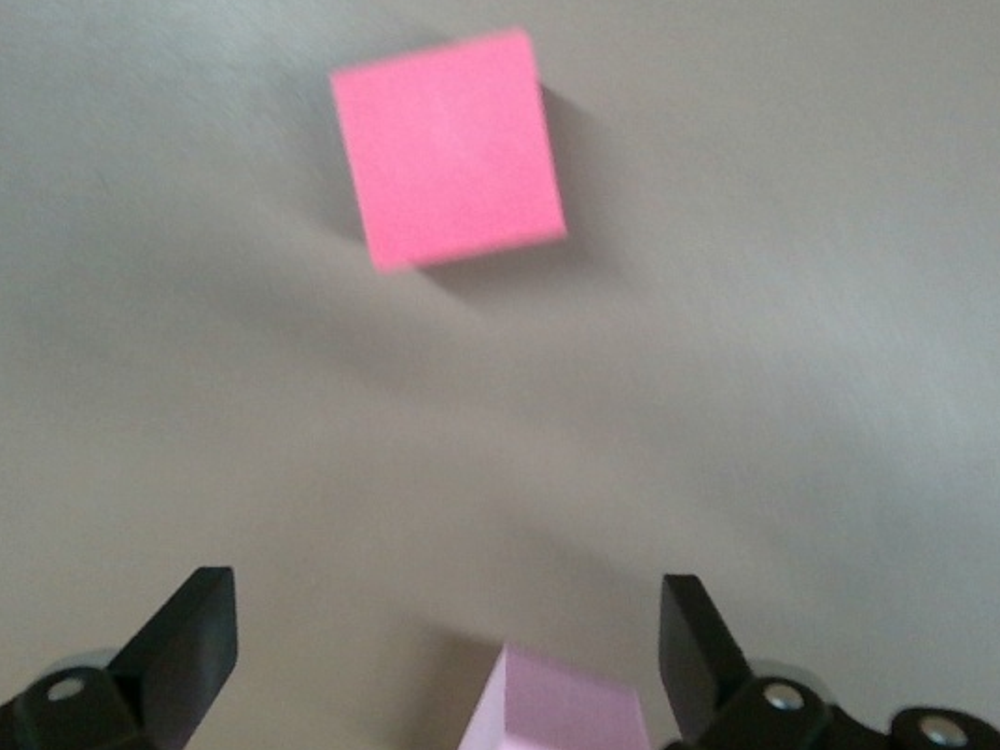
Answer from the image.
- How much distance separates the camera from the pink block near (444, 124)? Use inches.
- ~8.3 in
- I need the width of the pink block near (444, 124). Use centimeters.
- ~5.8 cm
